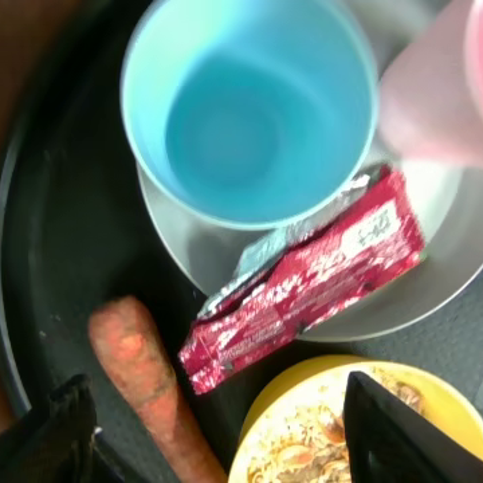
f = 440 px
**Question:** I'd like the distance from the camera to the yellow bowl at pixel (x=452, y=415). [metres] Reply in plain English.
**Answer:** Along the camera's viewing axis, the yellow bowl is 0.196 metres out.

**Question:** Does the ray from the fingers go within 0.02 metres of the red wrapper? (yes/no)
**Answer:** No.

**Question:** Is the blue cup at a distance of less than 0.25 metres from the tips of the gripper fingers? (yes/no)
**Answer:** Yes.

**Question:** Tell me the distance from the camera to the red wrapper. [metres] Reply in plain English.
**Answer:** From where the picture was taken, the red wrapper is about 0.190 metres away.

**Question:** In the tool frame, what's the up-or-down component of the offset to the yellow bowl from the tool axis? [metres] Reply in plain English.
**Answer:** In the end effector frame, the vertical misalignment between the approach axis and the yellow bowl is 0.084 metres down.

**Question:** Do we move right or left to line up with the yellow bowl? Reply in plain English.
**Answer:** To grasp the yellow bowl, the jaws have to slide right.

